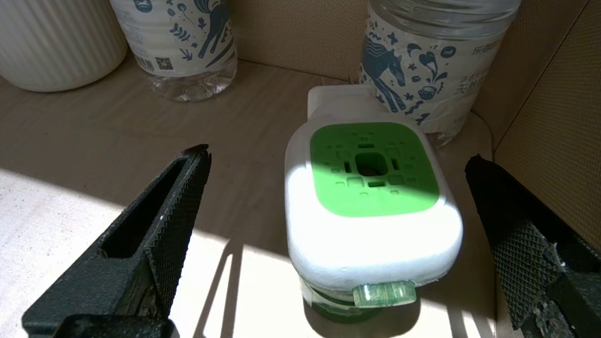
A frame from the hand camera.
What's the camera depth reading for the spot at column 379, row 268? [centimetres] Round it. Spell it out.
Nine centimetres.

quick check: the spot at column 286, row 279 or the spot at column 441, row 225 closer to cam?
The spot at column 441, row 225.

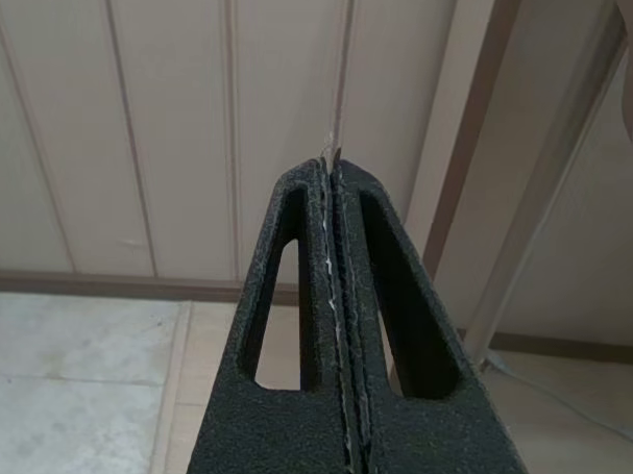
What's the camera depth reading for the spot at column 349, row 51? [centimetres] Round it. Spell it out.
Sixty-five centimetres.

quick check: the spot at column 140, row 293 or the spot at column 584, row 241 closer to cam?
The spot at column 584, row 241.

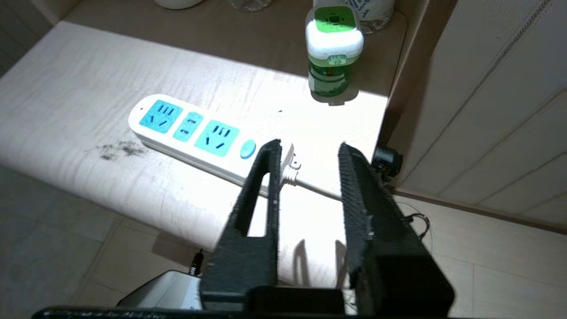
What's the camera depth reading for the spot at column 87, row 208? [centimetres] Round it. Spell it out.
One hundred five centimetres.

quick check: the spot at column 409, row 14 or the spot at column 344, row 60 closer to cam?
The spot at column 344, row 60.

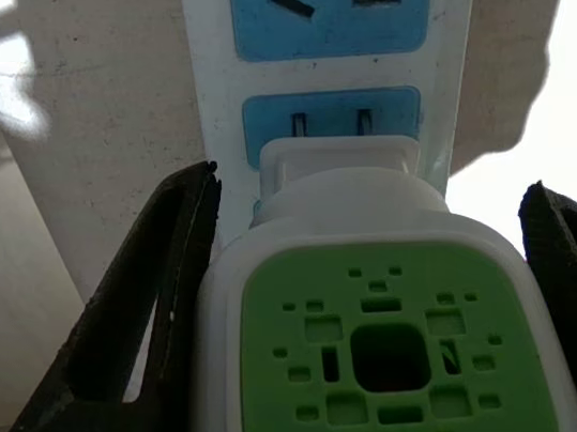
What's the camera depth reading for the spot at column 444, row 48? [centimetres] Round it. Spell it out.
Fourteen centimetres.

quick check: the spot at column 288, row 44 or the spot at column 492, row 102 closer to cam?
The spot at column 288, row 44.

